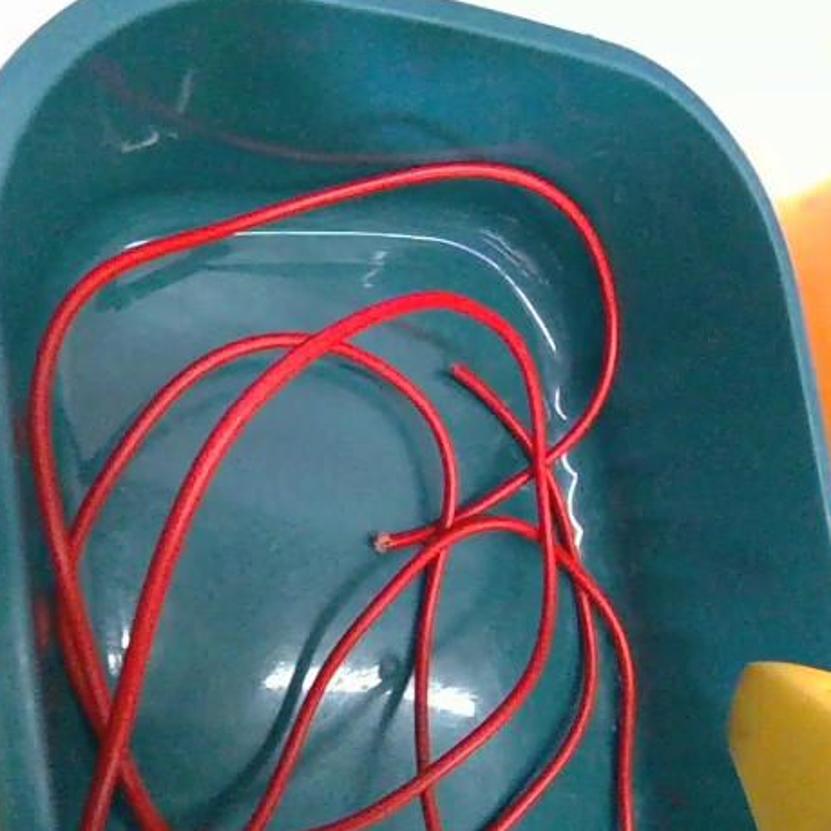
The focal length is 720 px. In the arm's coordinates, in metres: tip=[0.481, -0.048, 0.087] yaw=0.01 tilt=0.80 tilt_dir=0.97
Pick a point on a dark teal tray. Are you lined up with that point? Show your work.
Dark teal tray: pixel (154, 113)
Going straight down, the gripper lands at: (213, 642)
Offset right in the picture ~ -0.027 m
Offset up in the picture ~ 0.091 m
Picture right, in the arm's axes = (cos(yaw), sin(yaw)) = (cos(0.01), sin(0.01)) = (1.000, 0.010)
Picture up, in the arm's axes = (-sin(yaw), cos(yaw)) = (-0.010, 1.000)
Move = offset right * picture right + offset up * picture up = -0.027 * (1.000, 0.010) + 0.091 * (-0.010, 1.000) = (-0.028, 0.091) m
Goal = tip + move = (0.481, -0.048) + (-0.028, 0.091) = (0.453, 0.043) m
Distance to move = sqrt((-0.028)**2 + 0.091**2) = 0.095 m
Lined up (within 0.02 m)? 0.095 >= 0.02, so no
